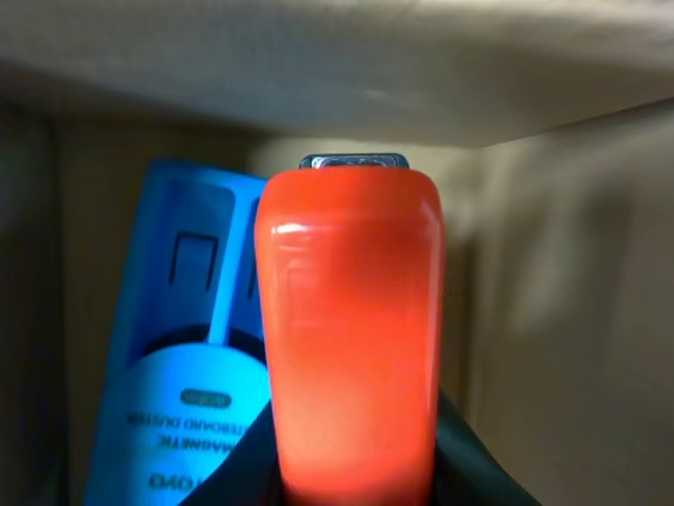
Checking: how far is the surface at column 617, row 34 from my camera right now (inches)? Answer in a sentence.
Along the camera's viewing axis, the surface at column 617, row 34 is 1.9 inches out.

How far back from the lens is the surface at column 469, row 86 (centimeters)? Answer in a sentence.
The distance between the lens and the surface at column 469, row 86 is 7.2 centimeters.

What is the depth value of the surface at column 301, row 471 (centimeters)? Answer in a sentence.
In camera coordinates, the surface at column 301, row 471 has a depth of 5.9 centimeters.

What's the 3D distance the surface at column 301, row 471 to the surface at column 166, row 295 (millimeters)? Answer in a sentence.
The distance separating the surface at column 301, row 471 and the surface at column 166, row 295 is roughly 79 millimeters.

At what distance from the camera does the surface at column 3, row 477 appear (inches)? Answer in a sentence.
Measured from the camera, the surface at column 3, row 477 is 4.6 inches away.

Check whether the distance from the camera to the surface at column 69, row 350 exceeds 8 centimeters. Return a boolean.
True

